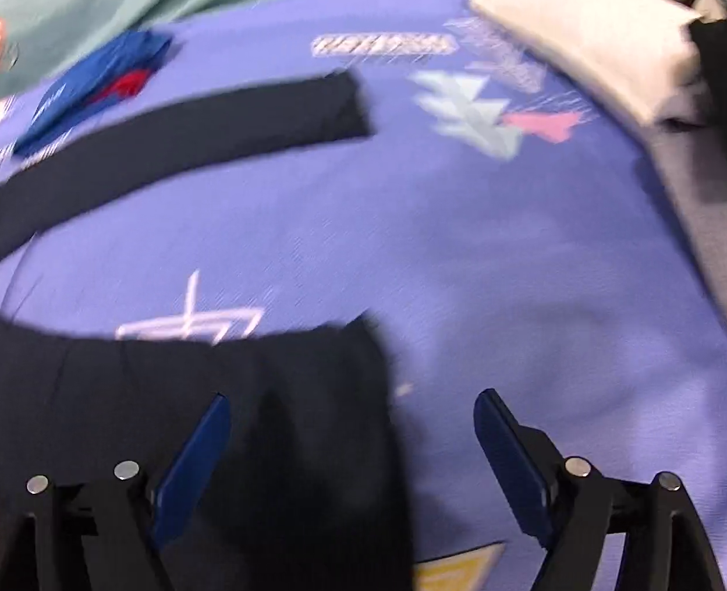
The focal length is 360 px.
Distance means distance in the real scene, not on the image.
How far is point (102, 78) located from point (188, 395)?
401mm

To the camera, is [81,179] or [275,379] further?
[81,179]

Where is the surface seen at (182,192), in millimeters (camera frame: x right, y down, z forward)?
(-125, -72, 219)

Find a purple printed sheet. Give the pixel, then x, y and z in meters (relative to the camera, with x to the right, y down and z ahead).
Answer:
[477,246], at (0.060, -0.026, 0.184)

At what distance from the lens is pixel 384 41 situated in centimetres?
34.6

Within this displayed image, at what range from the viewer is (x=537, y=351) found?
14.6cm

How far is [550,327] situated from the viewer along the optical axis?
6.01 inches

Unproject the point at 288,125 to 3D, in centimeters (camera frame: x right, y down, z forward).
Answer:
(-5.7, -13.0, 24.8)

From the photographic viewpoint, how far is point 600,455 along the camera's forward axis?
0.115m

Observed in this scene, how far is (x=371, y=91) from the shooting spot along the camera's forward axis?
292 mm

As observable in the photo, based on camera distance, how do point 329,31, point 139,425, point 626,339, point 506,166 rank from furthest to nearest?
point 329,31
point 506,166
point 626,339
point 139,425

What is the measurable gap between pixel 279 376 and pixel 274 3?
53.7 cm

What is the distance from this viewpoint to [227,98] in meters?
0.284

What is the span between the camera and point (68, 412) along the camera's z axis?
12.5 cm

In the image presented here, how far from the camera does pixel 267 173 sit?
225 millimetres

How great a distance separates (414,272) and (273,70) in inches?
11.39

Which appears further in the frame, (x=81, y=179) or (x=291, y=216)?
(x=81, y=179)

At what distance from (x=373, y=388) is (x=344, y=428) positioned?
0.75 inches
